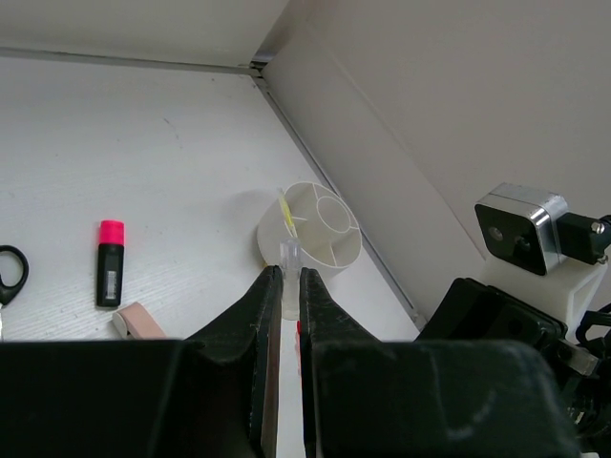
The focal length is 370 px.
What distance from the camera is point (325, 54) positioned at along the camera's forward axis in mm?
807

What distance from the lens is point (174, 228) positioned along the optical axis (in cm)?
51.2

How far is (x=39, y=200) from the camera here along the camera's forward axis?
42.4 cm

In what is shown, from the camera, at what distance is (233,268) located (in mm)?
536

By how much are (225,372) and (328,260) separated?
49.5 cm

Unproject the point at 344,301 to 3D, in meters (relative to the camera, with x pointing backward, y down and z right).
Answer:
(-0.636, 0.115, 0.061)

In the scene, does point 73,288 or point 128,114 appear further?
point 128,114

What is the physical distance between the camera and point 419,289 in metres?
0.777

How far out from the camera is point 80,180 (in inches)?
18.31

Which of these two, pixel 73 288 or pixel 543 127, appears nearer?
pixel 73 288

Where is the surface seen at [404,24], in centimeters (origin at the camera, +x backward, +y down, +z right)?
(-68.9, -39.1, 17.9)

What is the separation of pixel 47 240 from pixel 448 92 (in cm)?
65.8

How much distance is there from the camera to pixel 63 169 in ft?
1.508

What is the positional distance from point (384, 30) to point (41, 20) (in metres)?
0.562

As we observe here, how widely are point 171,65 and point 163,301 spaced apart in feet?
1.505

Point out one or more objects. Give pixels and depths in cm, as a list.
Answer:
- pink eraser (139, 321): 39.1 cm
- round white tub (336, 250): 57.0 cm
- pink-capped marker (111, 261): 42.3 cm
- pale yellow stick (285, 212): 50.7 cm

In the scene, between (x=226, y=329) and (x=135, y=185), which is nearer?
(x=226, y=329)

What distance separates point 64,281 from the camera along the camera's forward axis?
398mm
